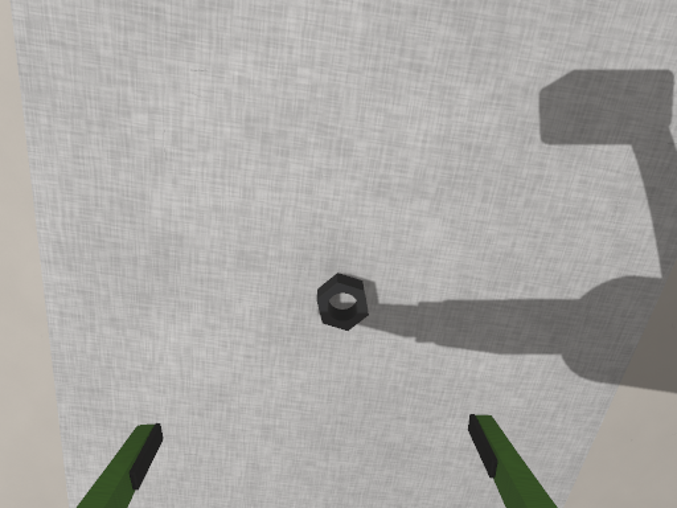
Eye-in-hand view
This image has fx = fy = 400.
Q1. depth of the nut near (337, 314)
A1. around 8.7 inches

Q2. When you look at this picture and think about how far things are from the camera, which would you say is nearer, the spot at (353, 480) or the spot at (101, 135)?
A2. the spot at (101, 135)

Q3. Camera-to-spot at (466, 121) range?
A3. around 7.6 inches

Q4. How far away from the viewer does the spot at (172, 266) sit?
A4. around 8.6 inches

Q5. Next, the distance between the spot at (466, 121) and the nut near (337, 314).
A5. around 4.7 inches

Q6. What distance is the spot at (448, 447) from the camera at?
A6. around 10.3 inches

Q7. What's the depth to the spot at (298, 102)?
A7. around 7.5 inches

